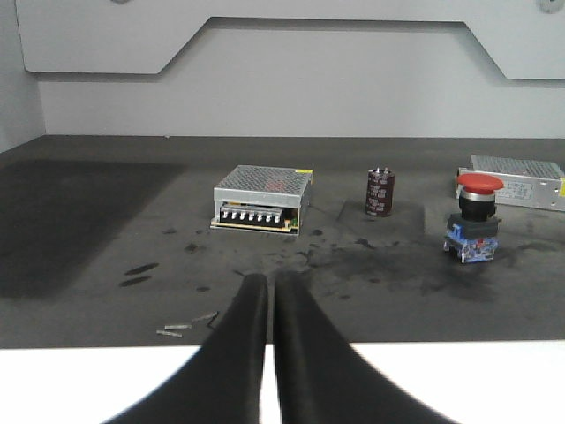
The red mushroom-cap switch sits 328 mm from the gripper's fingertips.
